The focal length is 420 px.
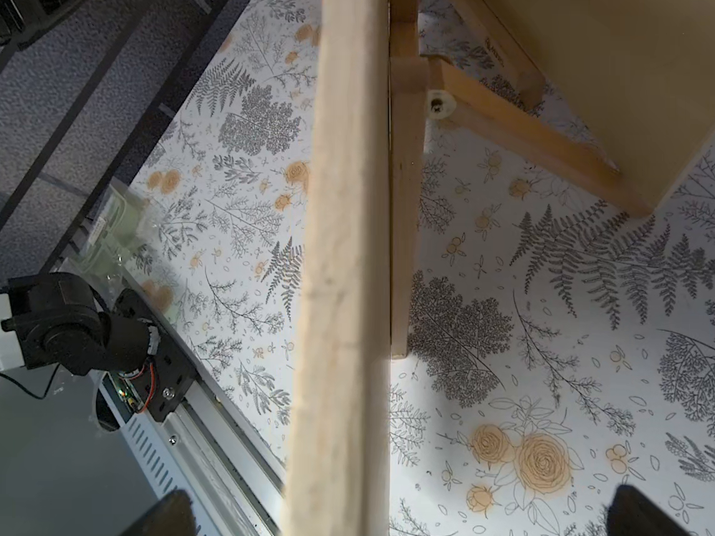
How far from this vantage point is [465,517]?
0.315 m

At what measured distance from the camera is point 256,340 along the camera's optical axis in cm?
47.5

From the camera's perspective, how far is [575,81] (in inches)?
12.16

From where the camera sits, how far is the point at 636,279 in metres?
0.304

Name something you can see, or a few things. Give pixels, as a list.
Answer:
- board [344,285]

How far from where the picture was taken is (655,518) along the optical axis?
0.255 ft

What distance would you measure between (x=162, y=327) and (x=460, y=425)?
397 mm

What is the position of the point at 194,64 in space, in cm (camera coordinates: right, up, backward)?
(-27.5, 32.6, -75.3)

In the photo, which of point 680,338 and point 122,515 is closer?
point 680,338

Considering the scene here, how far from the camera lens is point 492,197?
15.13 inches

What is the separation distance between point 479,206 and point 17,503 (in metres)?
0.686

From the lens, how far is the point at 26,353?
43.6 centimetres

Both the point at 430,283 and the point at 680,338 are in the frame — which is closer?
the point at 680,338

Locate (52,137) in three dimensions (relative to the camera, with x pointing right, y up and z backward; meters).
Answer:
(-0.451, 0.181, -0.674)

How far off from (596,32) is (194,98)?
1.975ft

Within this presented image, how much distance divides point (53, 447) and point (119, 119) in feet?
1.526

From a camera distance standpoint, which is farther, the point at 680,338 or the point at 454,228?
the point at 454,228

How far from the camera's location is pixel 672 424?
0.875ft
